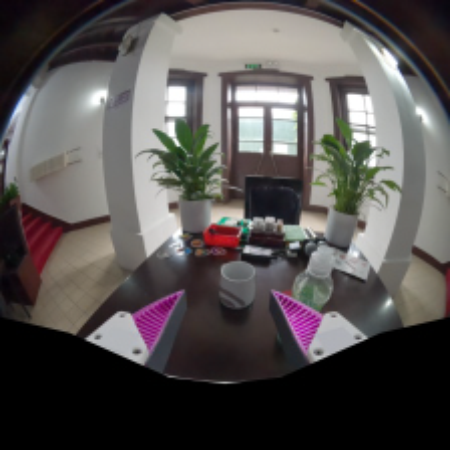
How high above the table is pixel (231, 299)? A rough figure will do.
Its height is 0.03 meters.

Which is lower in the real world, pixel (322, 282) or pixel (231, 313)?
It's pixel (231, 313).

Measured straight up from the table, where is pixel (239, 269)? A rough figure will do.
It's 0.07 meters up.

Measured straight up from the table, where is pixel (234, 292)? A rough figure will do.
Its height is 0.06 meters.

